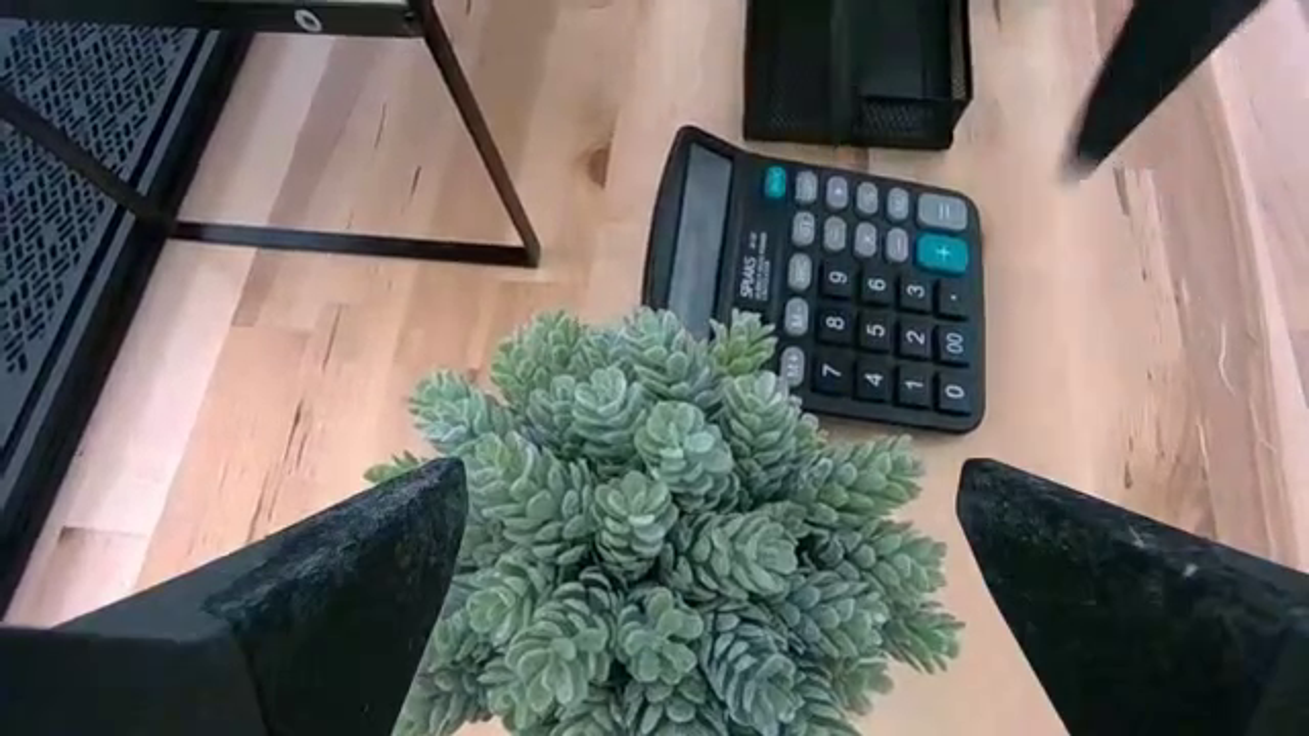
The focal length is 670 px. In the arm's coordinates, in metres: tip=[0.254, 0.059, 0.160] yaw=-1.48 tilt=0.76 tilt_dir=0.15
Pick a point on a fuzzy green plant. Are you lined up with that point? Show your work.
Fuzzy green plant: pixel (675, 510)
Going straight down, the gripper lands at: (718, 527)
Gap right in the picture ≈ -0.009 m
Gap up in the picture ≈ 0.004 m
Picture right, in the arm's axes = (cos(yaw), sin(yaw)) = (cos(-1.48), sin(-1.48)) = (0.091, -0.996)
Picture up, in the arm's axes = (-sin(yaw), cos(yaw)) = (0.996, 0.091)
Move = gap right * picture right + gap up * picture up = -0.009 * (0.091, -0.996) + 0.004 * (0.996, 0.091) = (0.003, 0.009) m
New position = tip + move = (0.254, 0.059) + (0.003, 0.009) = (0.257, 0.068) m
Distance to move = sqrt(0.003^2 + 0.009^2) = 0.009 m
Lined up (within 0.02 m)? 0.009 < 0.02, so yes
